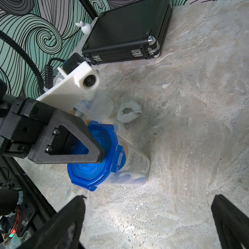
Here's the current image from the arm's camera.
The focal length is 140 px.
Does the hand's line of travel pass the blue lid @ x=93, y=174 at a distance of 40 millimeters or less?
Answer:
no
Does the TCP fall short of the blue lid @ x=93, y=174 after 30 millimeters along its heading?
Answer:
yes
